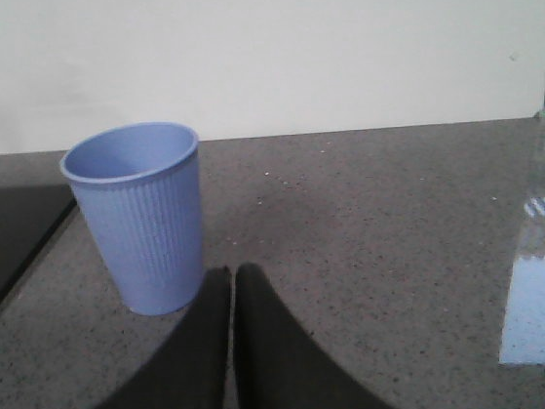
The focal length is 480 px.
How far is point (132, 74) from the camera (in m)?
0.538
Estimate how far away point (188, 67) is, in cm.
52.7
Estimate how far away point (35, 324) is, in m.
0.322
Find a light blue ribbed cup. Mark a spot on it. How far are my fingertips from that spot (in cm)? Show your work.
Where the fingertips would meet: pixel (239, 301), depth ~ 11.7 cm
Light blue ribbed cup: pixel (153, 232), depth ~ 27.4 cm
Forward = object depth - fingertip depth = 27.4 - 11.7 = 15.7 cm
Right of the fingertips ~ -4.8 cm
Down from the fingertips ~ 0.3 cm
Straight-line distance = sqrt(forward**2 + right**2 + down**2) = sqrt(15.7**2 + (-4.8)**2 + 0.3**2) = 16.4 cm
